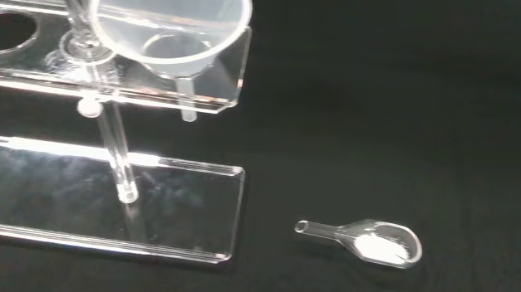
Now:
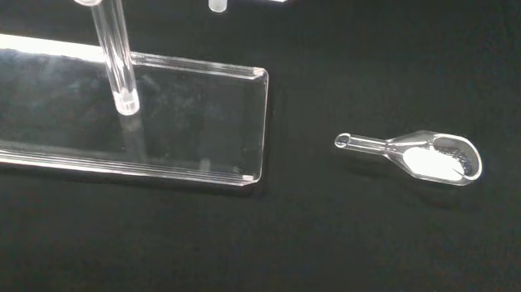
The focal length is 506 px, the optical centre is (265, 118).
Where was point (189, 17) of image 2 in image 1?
[186, 126]
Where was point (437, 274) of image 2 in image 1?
out of view
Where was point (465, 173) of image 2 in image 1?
[408, 258]
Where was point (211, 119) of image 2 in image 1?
[195, 208]
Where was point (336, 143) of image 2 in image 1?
[296, 228]
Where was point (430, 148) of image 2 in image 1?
[372, 234]
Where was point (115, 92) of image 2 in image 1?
[118, 185]
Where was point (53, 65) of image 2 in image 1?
[75, 164]
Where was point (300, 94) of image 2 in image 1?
[271, 188]
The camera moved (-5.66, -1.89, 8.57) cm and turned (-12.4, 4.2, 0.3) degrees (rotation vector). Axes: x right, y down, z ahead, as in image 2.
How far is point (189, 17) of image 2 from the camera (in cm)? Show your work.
Match in image 1: (186, 126)
Lens distortion: small
With the camera's turn undone = (186, 126) rotated by (12.4, -4.2, -0.3) degrees = (145, 15)
Shift in x = 145 - 189 = -44 px
Pixels from centre = 145 - 265 = -120 px
Depth = (focal length × move right - pixels from centre × move ahead) / shift = (506 × (-5.66) - (-120) × 8.57) / (-44) = (-2863.96 - (-1028.4)) / (-44) = -1835.56 / (-44) = 41.7 cm
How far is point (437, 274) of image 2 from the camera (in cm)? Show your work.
Match in image 1: out of view, so can't triangulate
Depth by eye ≈ 34.1 cm
